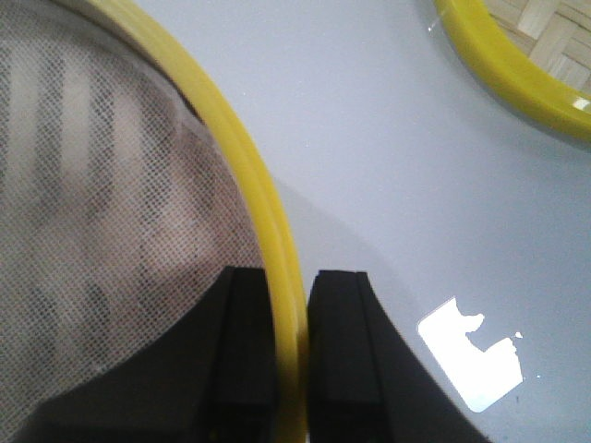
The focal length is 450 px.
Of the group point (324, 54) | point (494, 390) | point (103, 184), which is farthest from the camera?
point (324, 54)

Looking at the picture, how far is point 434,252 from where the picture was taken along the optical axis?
9.21 inches

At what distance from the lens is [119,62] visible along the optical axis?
142 millimetres

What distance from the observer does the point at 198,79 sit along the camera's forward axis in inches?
3.89

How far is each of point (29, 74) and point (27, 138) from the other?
21mm

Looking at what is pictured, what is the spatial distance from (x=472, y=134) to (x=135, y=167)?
0.18m

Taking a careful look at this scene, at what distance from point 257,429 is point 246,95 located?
0.20 m

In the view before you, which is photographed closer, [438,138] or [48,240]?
[48,240]

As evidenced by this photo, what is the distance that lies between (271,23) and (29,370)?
0.652 ft

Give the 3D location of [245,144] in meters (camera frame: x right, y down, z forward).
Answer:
(-0.011, -0.012, 0.096)

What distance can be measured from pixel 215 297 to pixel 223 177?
0.177 feet

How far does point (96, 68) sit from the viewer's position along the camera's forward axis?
5.65 inches

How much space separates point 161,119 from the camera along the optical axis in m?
0.14

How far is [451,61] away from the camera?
0.826ft

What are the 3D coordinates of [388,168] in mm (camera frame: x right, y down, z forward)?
(49, -17, 240)

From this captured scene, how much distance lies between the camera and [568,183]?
24.3cm

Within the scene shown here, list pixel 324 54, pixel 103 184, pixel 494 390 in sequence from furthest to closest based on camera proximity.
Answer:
1. pixel 324 54
2. pixel 494 390
3. pixel 103 184

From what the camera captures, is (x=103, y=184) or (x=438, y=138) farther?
(x=438, y=138)

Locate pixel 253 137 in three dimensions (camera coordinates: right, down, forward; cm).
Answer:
(-2.3, -3.4, 24.0)

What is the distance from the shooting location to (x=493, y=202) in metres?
0.24

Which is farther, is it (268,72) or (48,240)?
(268,72)

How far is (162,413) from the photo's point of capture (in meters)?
0.06

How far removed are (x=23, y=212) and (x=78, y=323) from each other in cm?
4.2
